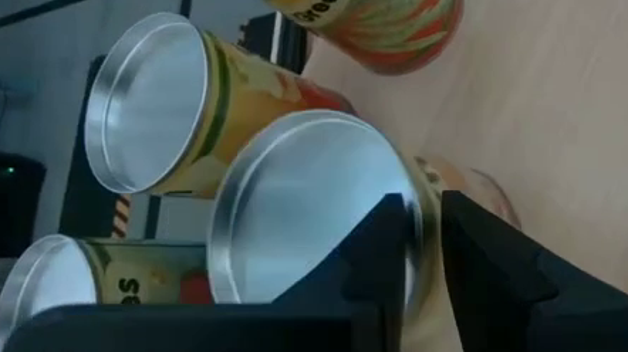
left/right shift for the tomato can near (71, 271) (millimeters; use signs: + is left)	+123
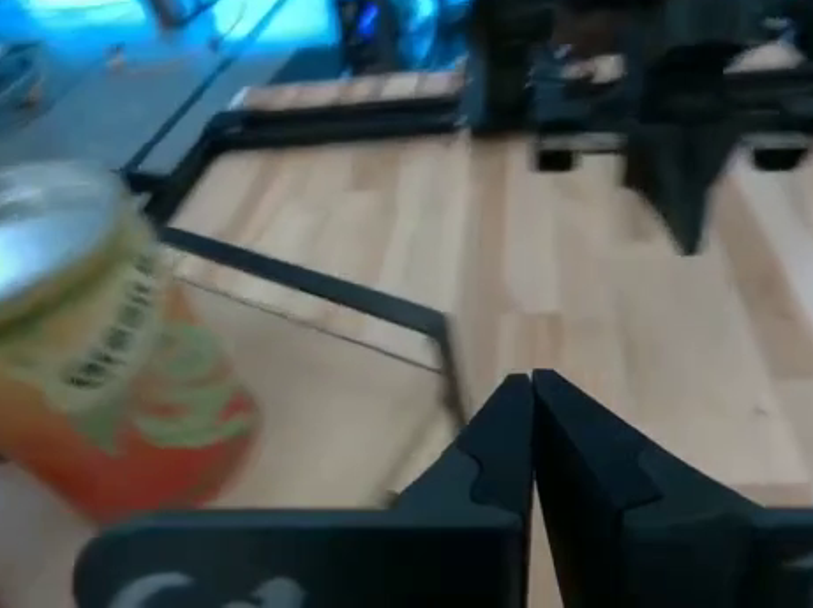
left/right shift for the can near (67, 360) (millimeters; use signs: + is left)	+109
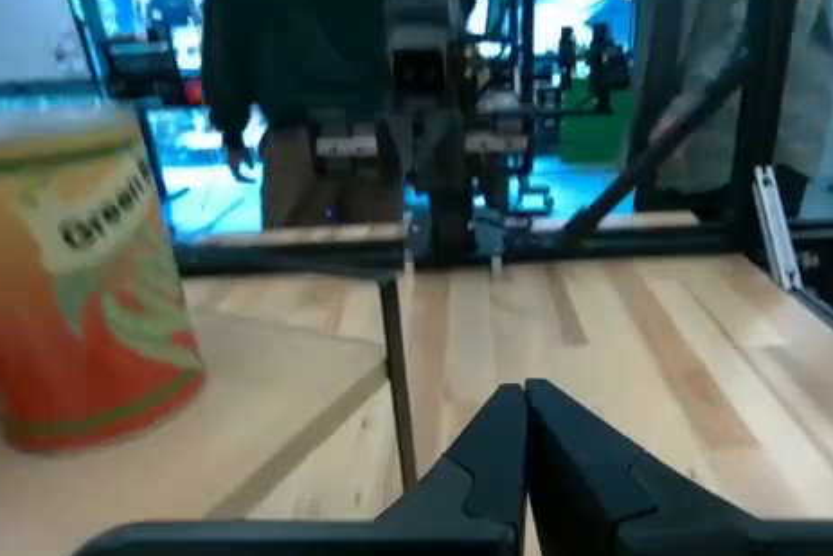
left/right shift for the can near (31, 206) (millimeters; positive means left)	+128
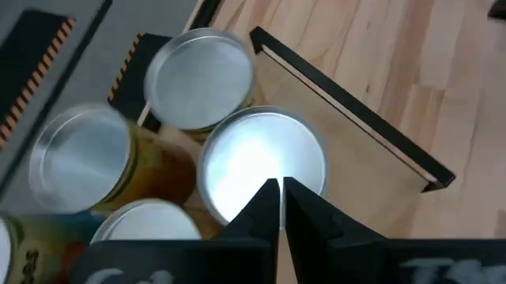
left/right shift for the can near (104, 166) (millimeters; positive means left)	+100
